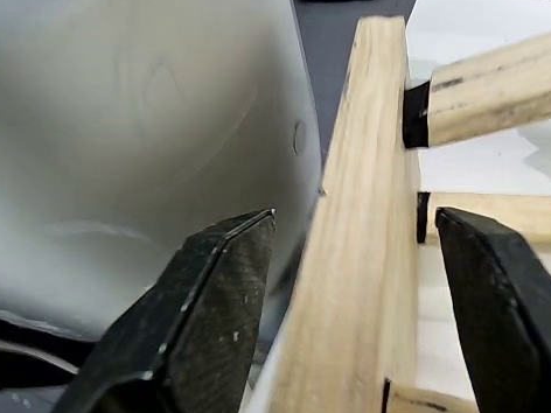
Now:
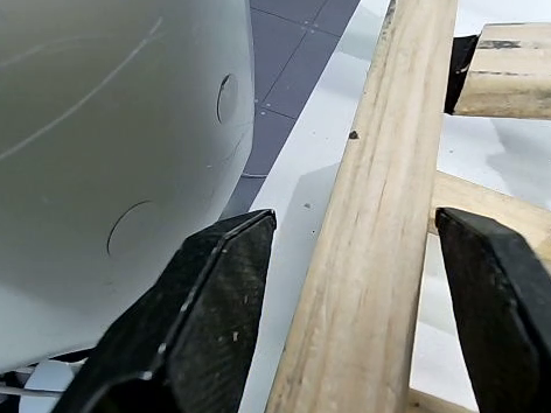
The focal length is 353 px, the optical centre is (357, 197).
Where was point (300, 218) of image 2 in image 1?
hidden
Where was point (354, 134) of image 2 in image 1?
moved
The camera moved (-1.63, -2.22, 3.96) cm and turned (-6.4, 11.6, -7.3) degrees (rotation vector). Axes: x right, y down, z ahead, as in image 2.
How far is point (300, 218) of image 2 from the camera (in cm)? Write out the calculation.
Same point in image 1: hidden, so can't triangulate
Depth ≈ 23.0 cm
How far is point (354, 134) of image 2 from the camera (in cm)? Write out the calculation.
Same point in image 1: it moved, so can't triangulate
Depth ≈ 10.9 cm
